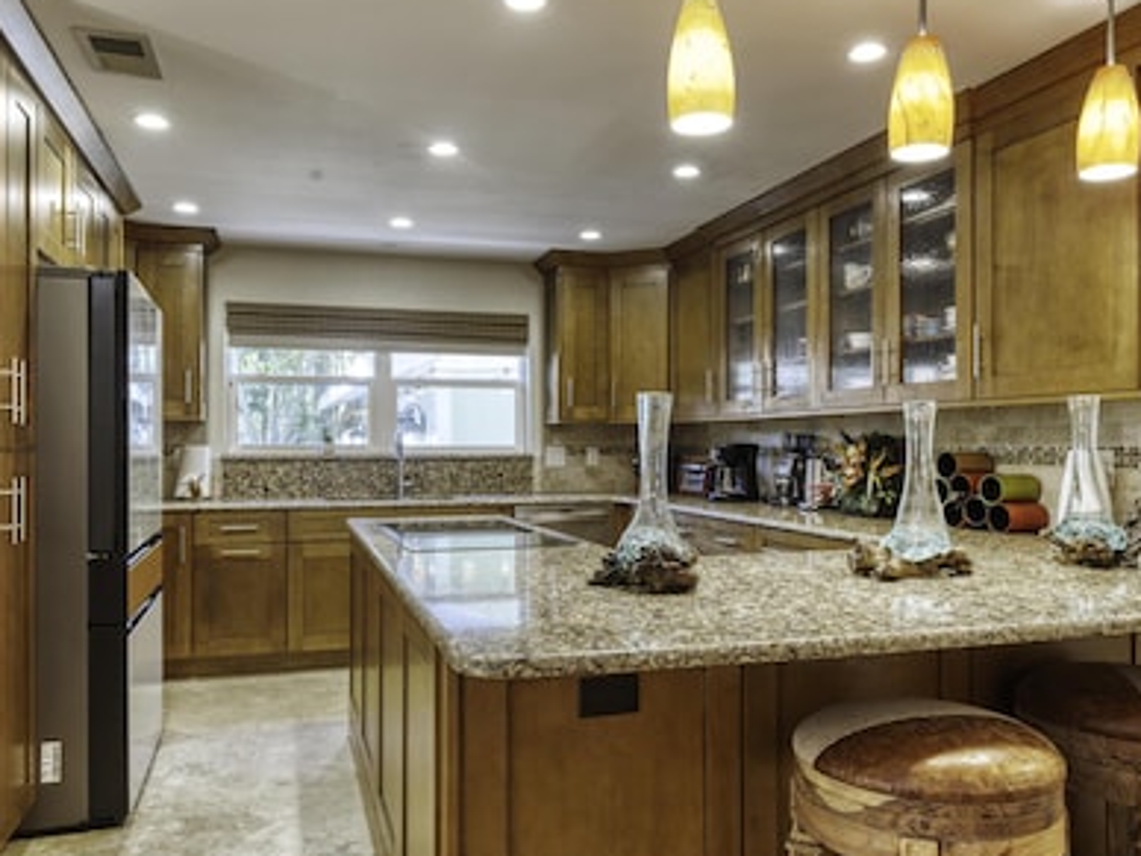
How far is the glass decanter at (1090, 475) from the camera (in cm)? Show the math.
Edges: (1077, 395), (1106, 553)
Actual span: about 40.8 cm
Span in the image = sqrt((1106 - 1077)^2 + (553 - 395)^2) = 161 px
Focal length: about 880 px
Distance from the camera = focal length * actual span / span in the image = 880 * 40.8 / 161 = 223.0 cm
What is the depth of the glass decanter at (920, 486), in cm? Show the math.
Edges: (903, 403), (923, 563)
Actual span: about 37.3 cm
Span in the image = sqrt((923 - 903)^2 + (563 - 403)^2) = 161 px
Distance from the camera = focal length * actual span / span in the image = 880 * 37.3 / 161 = 203.9 cm
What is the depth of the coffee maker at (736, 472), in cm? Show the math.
Edges: (736, 442), (736, 500)
Actual span: about 33.2 cm
Span in the image = 500 - 442 = 58 px
Distance from the camera = focal length * actual span / span in the image = 880 * 33.2 / 58 = 503.7 cm
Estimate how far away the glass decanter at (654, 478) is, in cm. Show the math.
Edges: (649, 390), (655, 553)
Actual span: about 34.5 cm
Span in the image = sqrt((655 - 649)^2 + (553 - 390)^2) = 163 px
Distance from the camera = focal length * actual span / span in the image = 880 * 34.5 / 163 = 186.3 cm
